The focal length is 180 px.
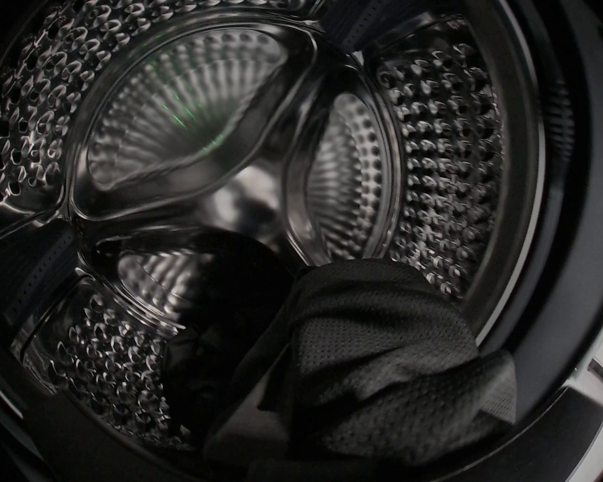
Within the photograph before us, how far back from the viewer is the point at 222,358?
0.183 m

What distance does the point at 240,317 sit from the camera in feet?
0.838

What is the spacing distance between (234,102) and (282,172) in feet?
0.327

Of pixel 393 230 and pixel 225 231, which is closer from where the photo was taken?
pixel 225 231

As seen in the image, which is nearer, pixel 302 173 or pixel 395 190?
pixel 302 173

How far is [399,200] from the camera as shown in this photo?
293 millimetres

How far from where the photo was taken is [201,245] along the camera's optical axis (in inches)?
8.44

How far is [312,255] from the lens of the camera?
269 millimetres

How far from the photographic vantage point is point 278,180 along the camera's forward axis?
0.676 feet

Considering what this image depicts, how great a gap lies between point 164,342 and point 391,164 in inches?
18.65

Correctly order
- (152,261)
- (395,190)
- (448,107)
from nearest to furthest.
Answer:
1. (448,107)
2. (152,261)
3. (395,190)

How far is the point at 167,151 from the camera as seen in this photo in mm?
167

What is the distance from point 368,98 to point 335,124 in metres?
0.085

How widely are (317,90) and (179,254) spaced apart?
278 millimetres

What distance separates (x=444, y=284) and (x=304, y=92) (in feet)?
1.051

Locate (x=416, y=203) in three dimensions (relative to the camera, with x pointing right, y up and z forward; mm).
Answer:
(187, 63, 262)

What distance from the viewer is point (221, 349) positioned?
0.191 metres

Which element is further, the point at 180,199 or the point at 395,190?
the point at 395,190

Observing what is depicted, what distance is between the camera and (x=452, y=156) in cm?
18.1

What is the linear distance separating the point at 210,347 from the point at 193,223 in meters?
0.153

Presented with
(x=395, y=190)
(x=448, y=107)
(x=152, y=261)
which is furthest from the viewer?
(x=395, y=190)

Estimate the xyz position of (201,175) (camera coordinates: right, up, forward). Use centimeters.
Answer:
(-10.8, 7.1, 17.9)

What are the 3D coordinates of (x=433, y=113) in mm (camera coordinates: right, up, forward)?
(168, 169, 173)
